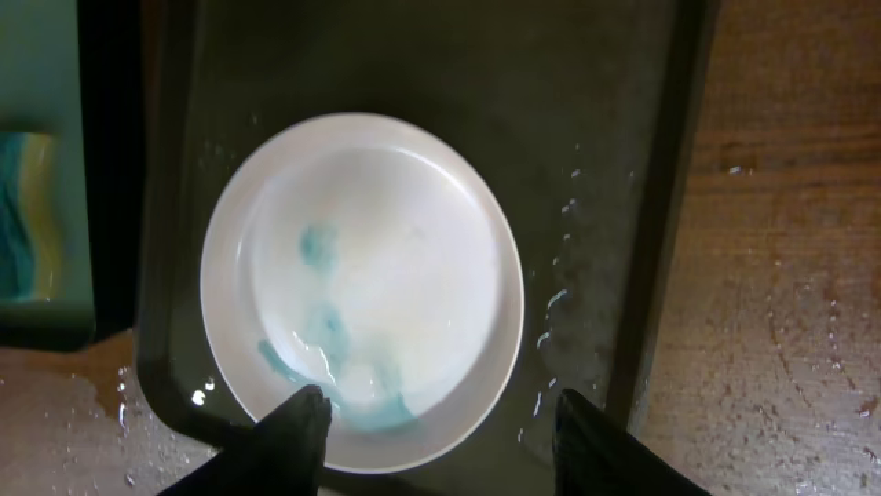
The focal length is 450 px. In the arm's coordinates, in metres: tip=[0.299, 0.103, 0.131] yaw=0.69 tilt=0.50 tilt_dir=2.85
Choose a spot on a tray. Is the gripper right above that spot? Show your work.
Tray: at (555, 83)
Where the gripper would land: (515, 314)
Error right in the image ≈ 0.018 m
Error up in the image ≈ 0.114 m
Image right, in the arm's axes = (cos(yaw), sin(yaw)) = (cos(0.69), sin(0.69)) = (0.771, 0.637)
Image up, in the arm's axes = (-sin(yaw), cos(yaw)) = (-0.637, 0.771)
Move = error right × image right + error up × image up = 0.018 × (0.771, 0.637) + 0.114 × (-0.637, 0.771) = (-0.059, 0.099) m
New position = tip + move = (0.299, 0.103) + (-0.059, 0.099) = (0.240, 0.202) m
Length of the move = √((-0.059)² + 0.099²) = 0.115 m
Lined up (within 0.02 m)? 0.115 ≥ 0.02, so no
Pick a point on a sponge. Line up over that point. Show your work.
Sponge: at (29, 226)
Where the gripper would land: (515, 314)
Error right in the image ≈ -0.327 m
Error up in the image ≈ 0.044 m
Image right, in the arm's axes = (cos(yaw), sin(yaw)) = (cos(0.69), sin(0.69)) = (0.771, 0.637)
Image up, in the arm's axes = (-sin(yaw), cos(yaw)) = (-0.637, 0.771)
Move = error right × image right + error up × image up = -0.327 × (0.771, 0.637) + 0.044 × (-0.637, 0.771) = (-0.280, -0.174) m
New position = tip + move = (0.299, 0.103) + (-0.280, -0.174) = (0.019, -0.071) m
Length of the move = √((-0.280)² + (-0.174)²) = 0.330 m
Lined up already (within 0.02 m)? 0.330 ≥ 0.02, so no
